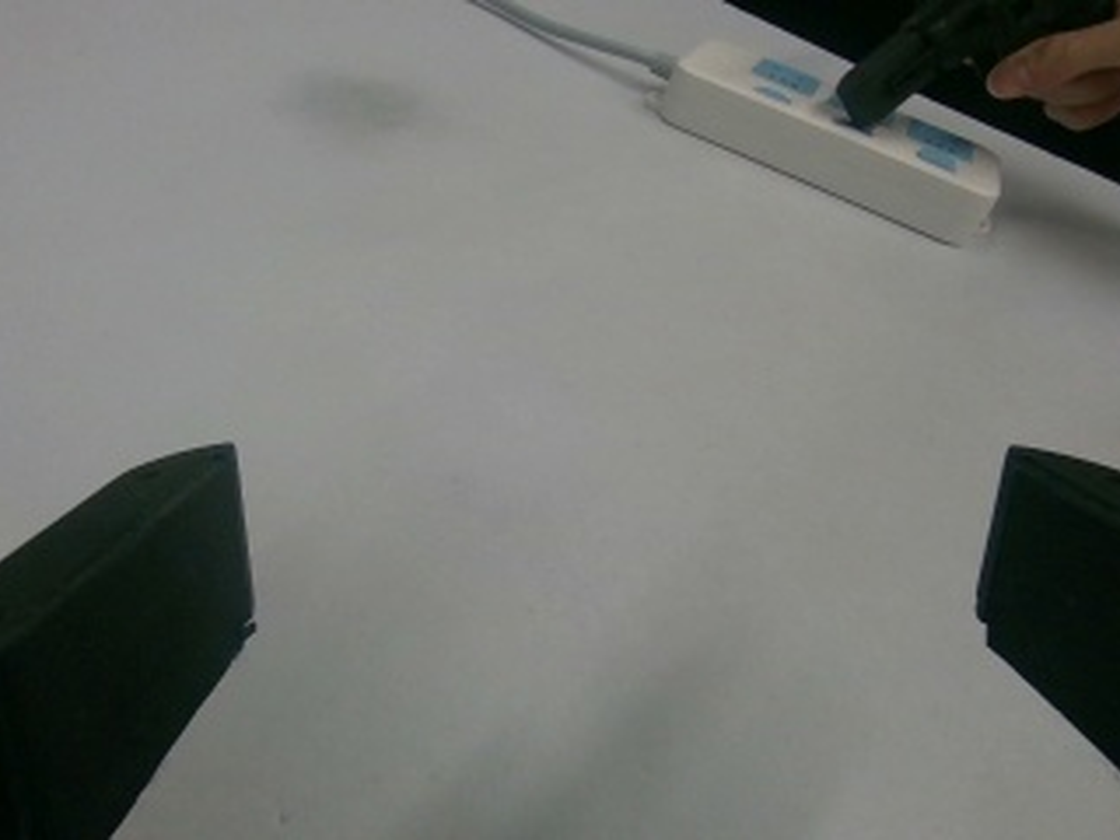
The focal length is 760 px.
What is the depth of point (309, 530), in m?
0.175
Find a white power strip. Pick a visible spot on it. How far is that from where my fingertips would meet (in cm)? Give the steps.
Where the fingertips would meet: at (607, 470), depth ≈ 11.4 cm
White power strip: at (740, 96), depth ≈ 36.8 cm
Ahead = object depth − fingertip depth = 36.8 − 11.4 = 25.4 cm
Right of the fingertips ≈ 8.6 cm
Down from the fingertips ≈ -16.5 cm
Distance = √(ahead² + right² + down²) = √(25.4² + 8.6² + (-16.5)²) = 31.5 cm
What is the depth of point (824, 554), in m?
0.205
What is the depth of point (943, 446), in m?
0.252
